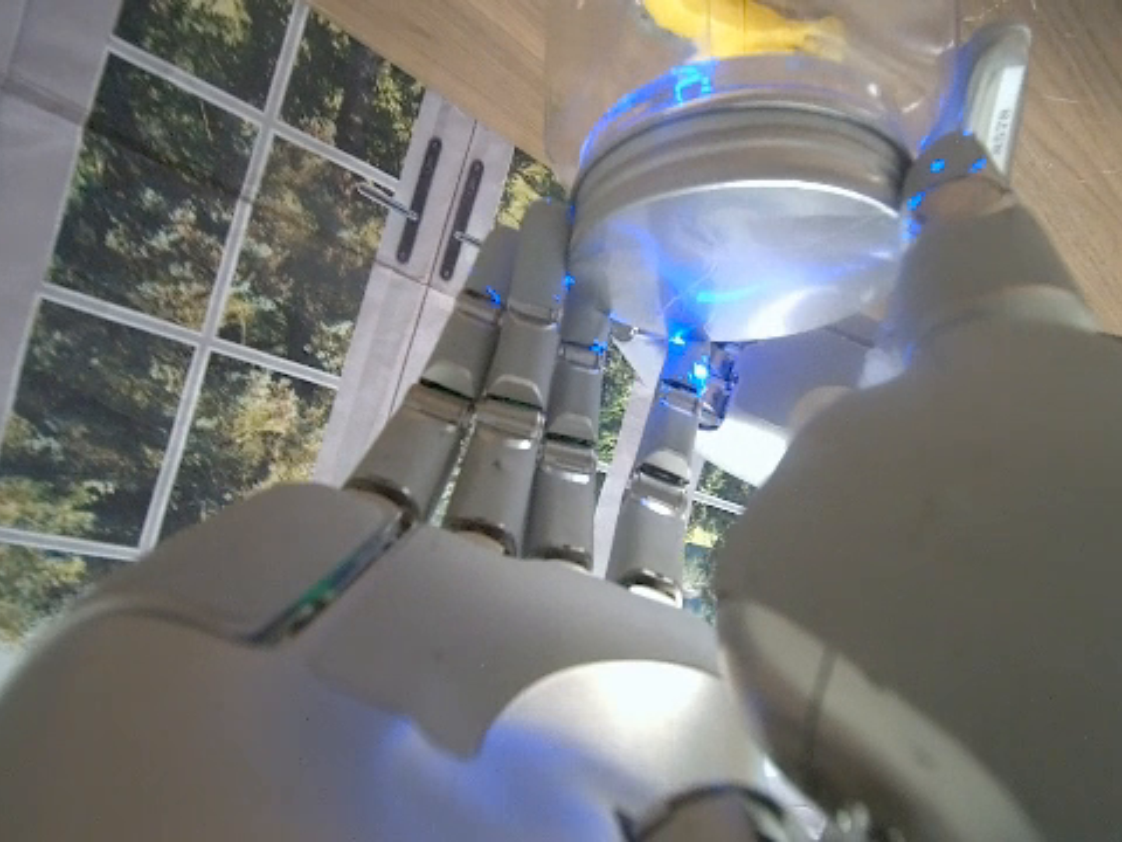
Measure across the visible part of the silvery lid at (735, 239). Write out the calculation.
Actual span ≈ 5.6 cm
Edge pixels: (728, 341), (746, 103)
Span in pixels = √((746 - 728)² + (341 - 103)²) = 239 px
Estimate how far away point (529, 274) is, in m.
0.124
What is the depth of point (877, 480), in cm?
5.8
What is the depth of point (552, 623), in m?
0.067
